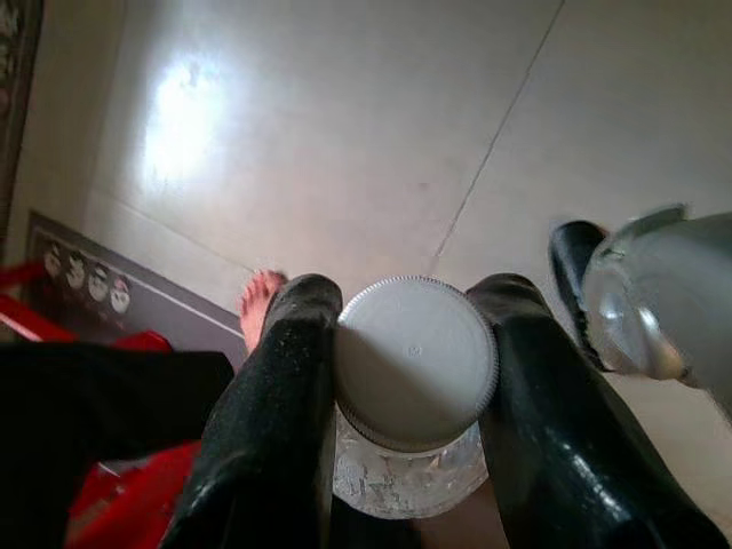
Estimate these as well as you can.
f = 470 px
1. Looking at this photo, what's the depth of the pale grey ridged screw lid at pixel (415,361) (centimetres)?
7.3
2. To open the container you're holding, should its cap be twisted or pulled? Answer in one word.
Twisted
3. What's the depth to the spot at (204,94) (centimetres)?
74.5
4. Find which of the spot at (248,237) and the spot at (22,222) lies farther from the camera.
spot at (22,222)
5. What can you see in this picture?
I'm holding a clear container with a pale ridged lid between two black gripper fingers above a light tiled floor, with a person's bare foot, some red objects and a patterned mat nearby.
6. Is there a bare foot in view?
Yes, on the tiled floor.
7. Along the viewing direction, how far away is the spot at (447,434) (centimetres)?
7.0
